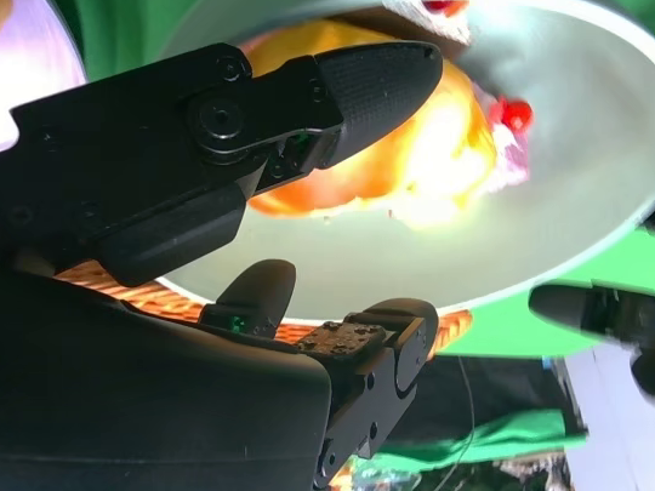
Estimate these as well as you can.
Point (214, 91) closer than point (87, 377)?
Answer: No.
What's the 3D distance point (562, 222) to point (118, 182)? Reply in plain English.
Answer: Going straight from point (562, 222) to point (118, 182) covers 211 mm.
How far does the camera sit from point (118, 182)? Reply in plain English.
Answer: The range from the camera to point (118, 182) is 70 mm.
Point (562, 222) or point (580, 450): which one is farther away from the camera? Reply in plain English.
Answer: Between point (580, 450) and point (562, 222), the one that lies farther from the camera is point (580, 450).
